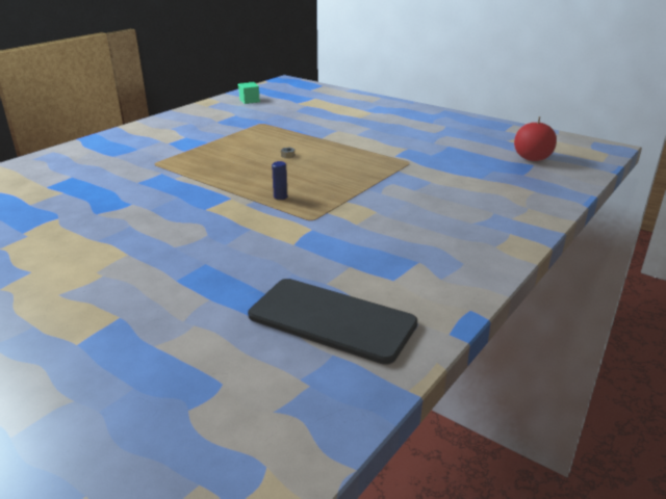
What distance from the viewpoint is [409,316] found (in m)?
0.550

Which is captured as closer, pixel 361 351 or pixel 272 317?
pixel 361 351

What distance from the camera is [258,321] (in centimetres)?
55.1

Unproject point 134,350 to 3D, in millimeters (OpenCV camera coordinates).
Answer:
(-171, 88, 521)

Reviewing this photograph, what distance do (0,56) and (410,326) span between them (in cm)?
256.1

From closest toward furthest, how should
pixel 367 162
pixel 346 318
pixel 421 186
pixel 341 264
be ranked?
pixel 346 318 < pixel 341 264 < pixel 421 186 < pixel 367 162

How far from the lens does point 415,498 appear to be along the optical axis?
143.3 cm

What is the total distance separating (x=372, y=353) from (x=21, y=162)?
0.663 metres

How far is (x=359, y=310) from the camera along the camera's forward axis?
558mm

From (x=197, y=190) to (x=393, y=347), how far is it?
409 mm

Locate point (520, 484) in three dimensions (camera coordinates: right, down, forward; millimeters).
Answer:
(455, 572, 1466)

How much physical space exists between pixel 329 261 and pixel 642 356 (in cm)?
159.4

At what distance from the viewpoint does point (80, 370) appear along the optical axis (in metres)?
0.500

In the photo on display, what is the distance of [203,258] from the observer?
0.655 m

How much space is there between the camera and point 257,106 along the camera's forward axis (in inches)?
44.55

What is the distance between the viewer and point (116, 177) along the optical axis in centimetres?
84.6

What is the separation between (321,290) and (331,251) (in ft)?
0.298

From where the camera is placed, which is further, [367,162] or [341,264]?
[367,162]

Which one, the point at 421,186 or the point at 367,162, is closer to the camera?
the point at 421,186

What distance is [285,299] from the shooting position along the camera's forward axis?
573 millimetres

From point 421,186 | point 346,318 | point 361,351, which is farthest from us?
point 421,186

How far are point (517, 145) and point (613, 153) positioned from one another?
0.165 m

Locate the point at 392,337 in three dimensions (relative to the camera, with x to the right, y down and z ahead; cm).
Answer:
(5.2, 7.6, 52.4)
